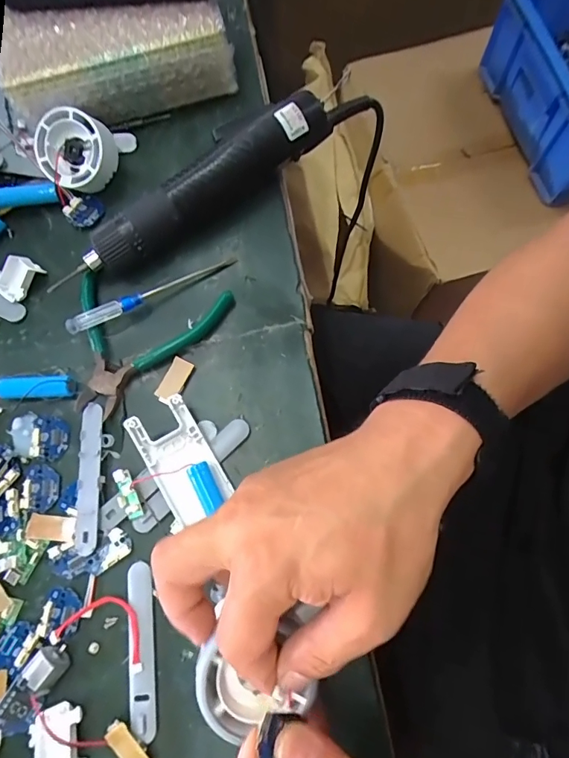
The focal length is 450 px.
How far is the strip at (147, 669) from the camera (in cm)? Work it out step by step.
Edges: (141, 561), (143, 744)
Physical span across the view ≈ 10.9 cm
Span in the image = √((143 - 141)² + (744 - 561)²) = 183 px
Depth = focal length × physical span / span in the image = 450 × 10.9 / 183 = 26.8 cm
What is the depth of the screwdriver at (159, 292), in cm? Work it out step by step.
Edges: (66, 329), (235, 259)
Physical span across the view ≈ 13.1 cm
Span in the image = √((235 - 66)² + (329 - 259)²) = 183 px
Depth = focal length × physical span / span in the image = 450 × 13.1 / 183 = 32.2 cm
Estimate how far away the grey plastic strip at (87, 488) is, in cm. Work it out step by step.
Edges: (93, 401), (85, 557)
Physical span across the view ≈ 10.2 cm
Span in the image = √((93 - 85)² + (557 - 401)²) = 156 px
Depth = focal length × physical span / span in the image = 450 × 10.2 / 156 = 29.4 cm
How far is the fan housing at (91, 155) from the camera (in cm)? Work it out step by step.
Edges: (34, 131), (117, 170)
Physical span across the view ≈ 7.1 cm
Span in the image = √((117 - 34)² + (170 - 131)²) = 92 px
Depth = focal length × physical span / span in the image = 450 × 7.1 / 92 = 34.7 cm
